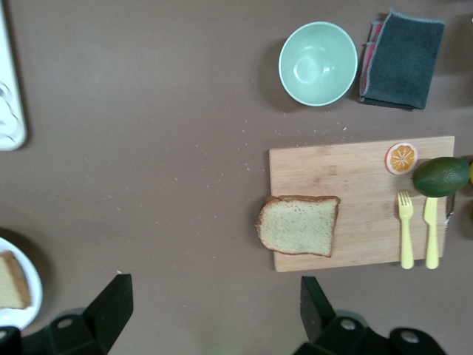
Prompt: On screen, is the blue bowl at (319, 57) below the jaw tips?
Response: no

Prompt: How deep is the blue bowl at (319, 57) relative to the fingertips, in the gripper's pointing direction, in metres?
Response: 0.32

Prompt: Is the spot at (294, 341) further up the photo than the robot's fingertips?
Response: no

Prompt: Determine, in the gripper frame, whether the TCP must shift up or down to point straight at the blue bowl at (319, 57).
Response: up

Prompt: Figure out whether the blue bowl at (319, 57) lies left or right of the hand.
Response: right

